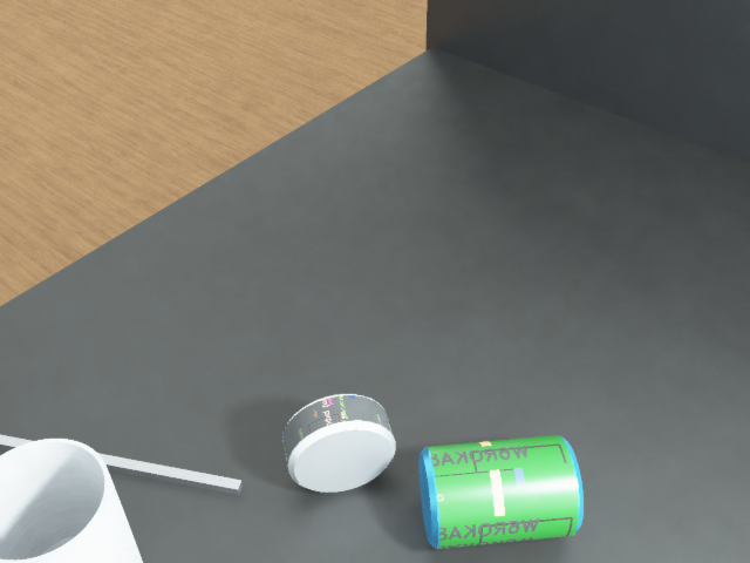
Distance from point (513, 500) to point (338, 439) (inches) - 5 in
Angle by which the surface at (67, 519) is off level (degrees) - 90°
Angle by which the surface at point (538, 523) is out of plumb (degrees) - 14°
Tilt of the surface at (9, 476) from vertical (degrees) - 0°
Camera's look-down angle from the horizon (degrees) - 42°
